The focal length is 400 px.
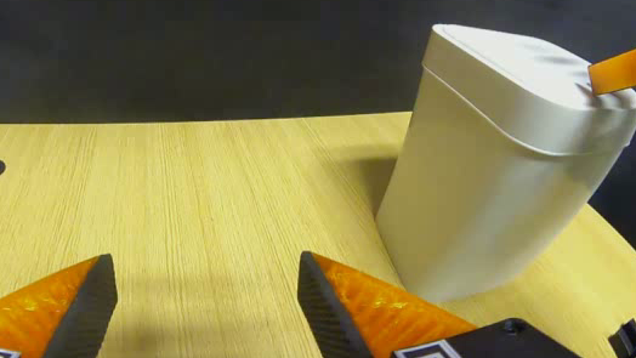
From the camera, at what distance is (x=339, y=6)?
20.42 inches

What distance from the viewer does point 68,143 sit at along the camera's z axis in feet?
1.641

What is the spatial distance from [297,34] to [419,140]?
0.255 metres

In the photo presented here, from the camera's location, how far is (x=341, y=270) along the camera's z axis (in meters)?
0.149

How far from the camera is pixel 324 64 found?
592 millimetres

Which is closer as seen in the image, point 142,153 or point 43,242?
point 43,242

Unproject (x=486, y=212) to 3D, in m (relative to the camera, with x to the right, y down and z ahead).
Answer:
(0.161, 0.043, 0.345)

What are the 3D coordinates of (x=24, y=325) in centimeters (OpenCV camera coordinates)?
(-7.9, 5.7, 8.4)

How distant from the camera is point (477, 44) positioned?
360mm

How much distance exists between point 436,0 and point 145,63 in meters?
0.483

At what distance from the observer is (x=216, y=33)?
19.27 inches

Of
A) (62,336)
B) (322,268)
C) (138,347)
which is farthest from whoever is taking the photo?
(138,347)

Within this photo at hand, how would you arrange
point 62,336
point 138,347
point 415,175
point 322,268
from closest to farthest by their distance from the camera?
point 62,336 → point 322,268 → point 138,347 → point 415,175

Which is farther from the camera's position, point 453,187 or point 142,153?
point 142,153

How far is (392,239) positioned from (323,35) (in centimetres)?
34.4

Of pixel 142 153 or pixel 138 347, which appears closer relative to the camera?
pixel 138 347

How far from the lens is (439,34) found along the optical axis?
1.219 ft

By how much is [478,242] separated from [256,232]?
0.259 meters

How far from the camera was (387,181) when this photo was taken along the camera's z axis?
0.601 meters

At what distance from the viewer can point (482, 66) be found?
316 millimetres

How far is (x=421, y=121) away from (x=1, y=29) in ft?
1.883

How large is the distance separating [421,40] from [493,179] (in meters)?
0.389

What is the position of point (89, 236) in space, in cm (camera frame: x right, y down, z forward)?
(-25.8, 8.9, 39.7)
